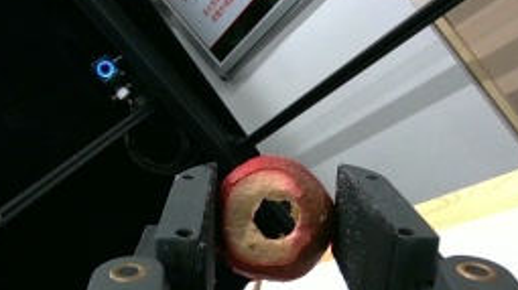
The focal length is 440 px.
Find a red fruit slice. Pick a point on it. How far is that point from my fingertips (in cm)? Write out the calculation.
Where the fingertips would meet: pixel (277, 213), depth ≈ 11.2 cm
Red fruit slice: pixel (269, 256), depth ≈ 10.6 cm
Ahead = object depth − fingertip depth = 10.6 − 11.2 = -0.6 cm
Right of the fingertips ≈ -0.2 cm
Down from the fingertips ≈ 1.0 cm
Total distance = √(ahead² + right² + down²) = √((-0.6)² + (-0.2)² + 1.0²) = 1.2 cm
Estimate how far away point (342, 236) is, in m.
0.108
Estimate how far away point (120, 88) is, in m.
1.560
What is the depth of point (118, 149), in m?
1.496
